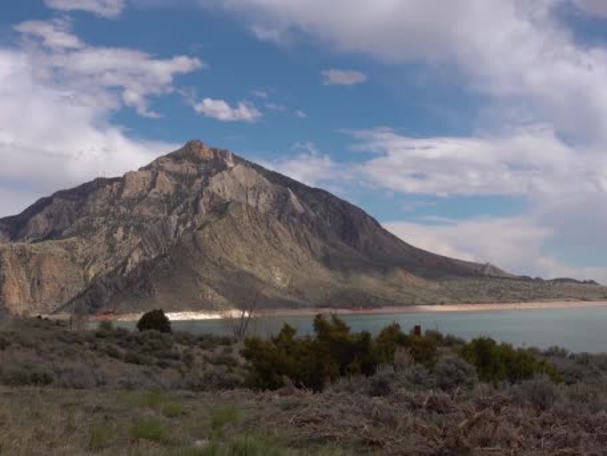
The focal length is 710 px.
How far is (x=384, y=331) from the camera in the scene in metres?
19.5

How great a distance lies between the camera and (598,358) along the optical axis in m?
27.5

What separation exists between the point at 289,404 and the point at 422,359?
28.4ft

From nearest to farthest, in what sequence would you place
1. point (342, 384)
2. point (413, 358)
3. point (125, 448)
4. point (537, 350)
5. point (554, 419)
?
point (125, 448)
point (554, 419)
point (342, 384)
point (413, 358)
point (537, 350)

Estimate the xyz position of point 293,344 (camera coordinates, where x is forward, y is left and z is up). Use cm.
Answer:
(1896, 26, -310)

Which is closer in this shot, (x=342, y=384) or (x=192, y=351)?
(x=342, y=384)

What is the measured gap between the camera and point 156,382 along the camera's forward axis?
1692cm

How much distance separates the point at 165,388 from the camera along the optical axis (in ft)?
49.9

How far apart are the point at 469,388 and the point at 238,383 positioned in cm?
697

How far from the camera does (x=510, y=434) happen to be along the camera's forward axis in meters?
7.30

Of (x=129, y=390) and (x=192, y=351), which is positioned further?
(x=192, y=351)

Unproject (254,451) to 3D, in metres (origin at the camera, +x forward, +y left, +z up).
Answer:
(6.14, 0.42, -1.91)

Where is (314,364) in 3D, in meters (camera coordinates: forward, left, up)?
(17.56, -0.28, -3.36)

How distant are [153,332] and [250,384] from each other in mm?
18191

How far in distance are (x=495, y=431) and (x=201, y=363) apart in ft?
71.4

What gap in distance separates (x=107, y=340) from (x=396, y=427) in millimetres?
25198

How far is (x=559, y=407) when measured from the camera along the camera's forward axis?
904 centimetres

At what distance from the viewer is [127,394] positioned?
1240 cm

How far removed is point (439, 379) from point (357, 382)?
4.94 ft

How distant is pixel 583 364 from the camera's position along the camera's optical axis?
25.1 meters

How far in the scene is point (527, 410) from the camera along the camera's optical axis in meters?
8.98

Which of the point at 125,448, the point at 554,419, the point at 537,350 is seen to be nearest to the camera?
the point at 125,448
